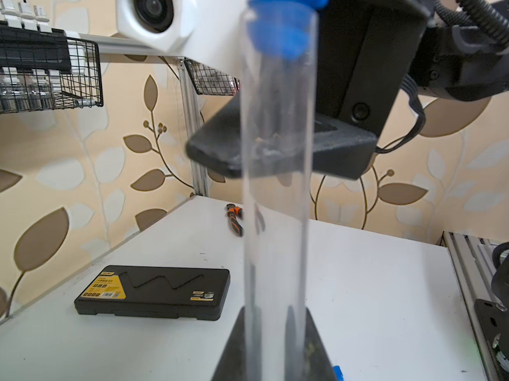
### Camera-to-black case at (129, 290) range (centimetres)? Leave out the unit.
43.9

### How wide is the black case at (129, 290), so I know how far to open the claw (centimetres)? Leave out the unit.
8.7

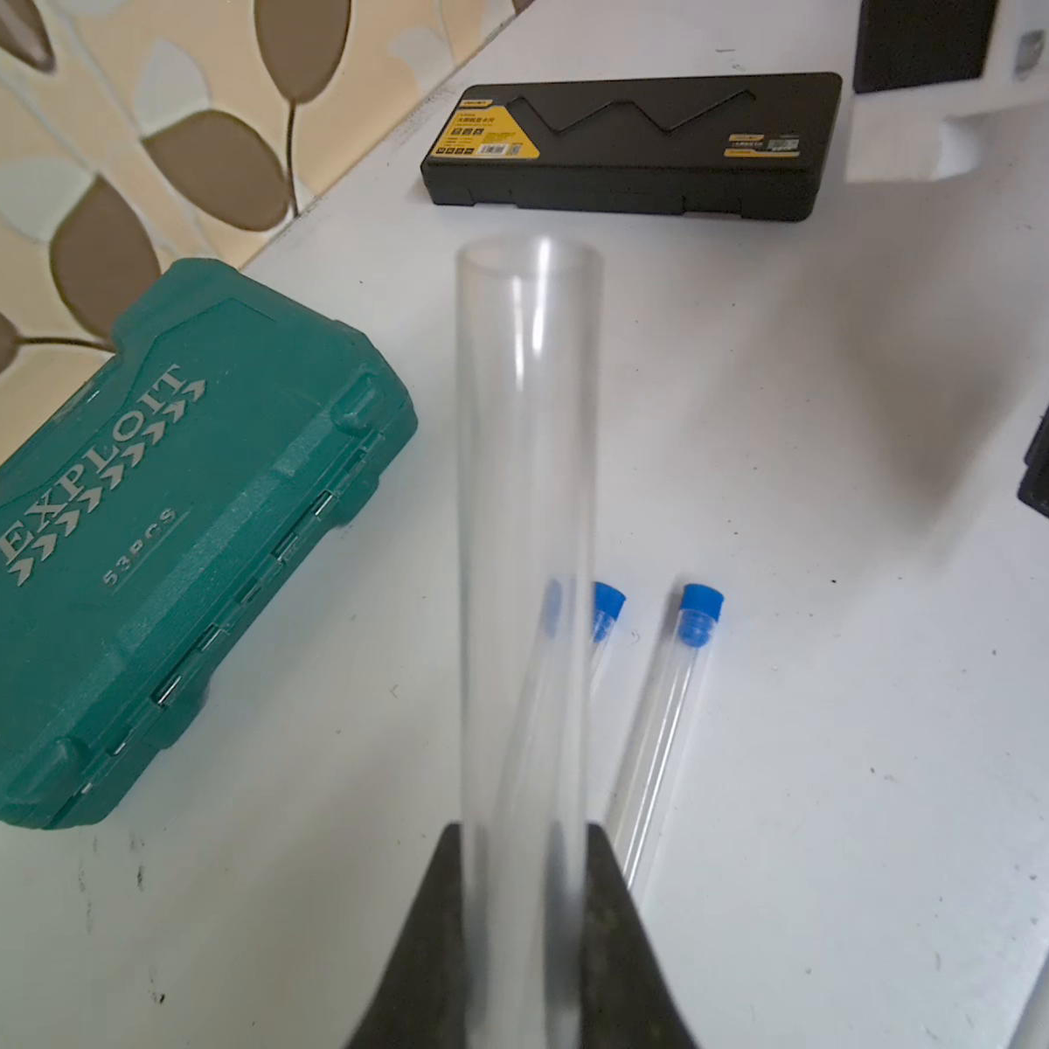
### Camera-to-blue stopper at (704, 602) range (centimetres)? Leave out the unit.
22.8

